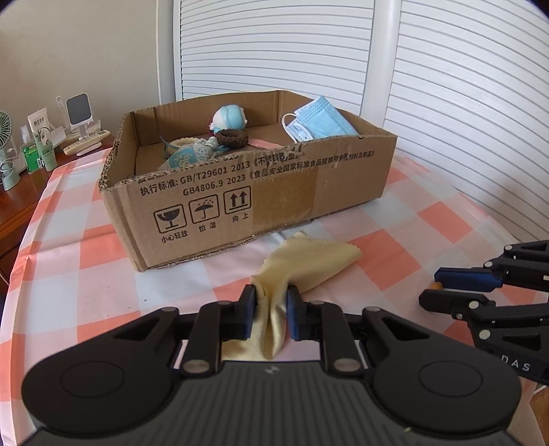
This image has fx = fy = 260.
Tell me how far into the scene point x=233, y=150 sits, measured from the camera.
roughly 316 millimetres
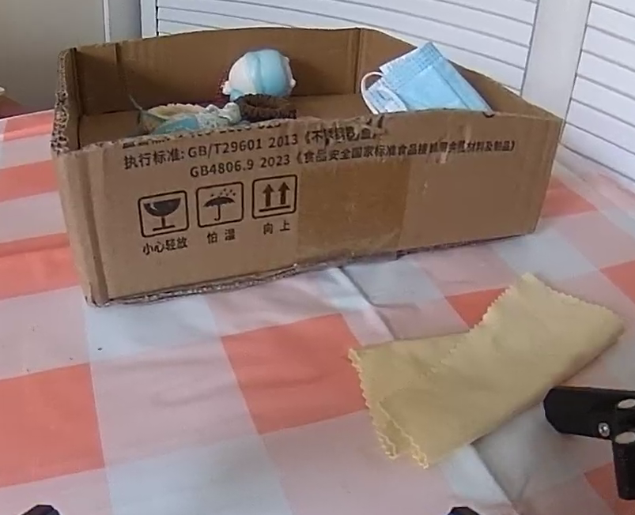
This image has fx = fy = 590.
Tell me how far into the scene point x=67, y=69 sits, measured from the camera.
roughly 351 millimetres
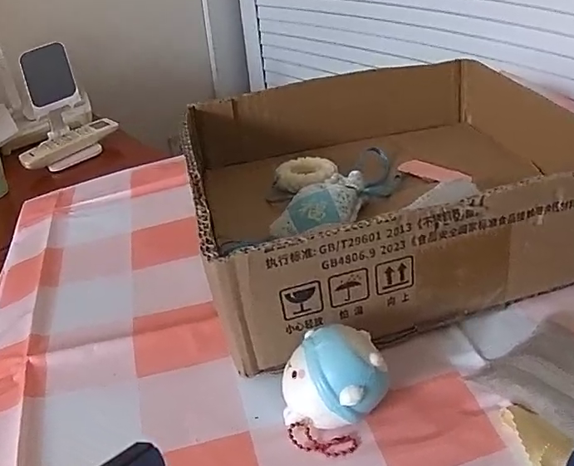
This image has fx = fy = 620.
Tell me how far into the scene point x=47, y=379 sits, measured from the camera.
roughly 338 millimetres
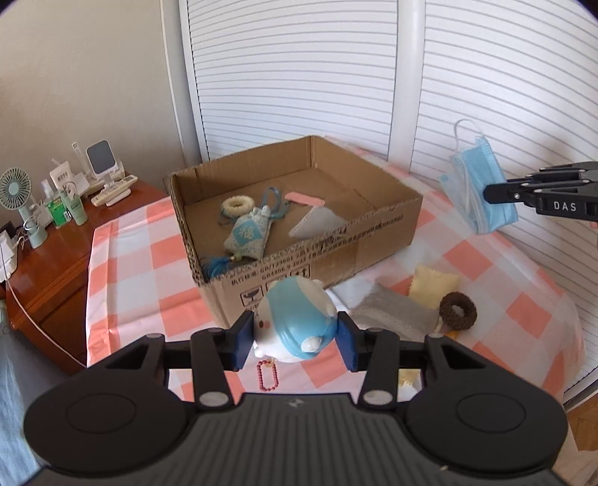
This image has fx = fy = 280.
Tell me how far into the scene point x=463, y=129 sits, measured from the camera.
roughly 399 millimetres
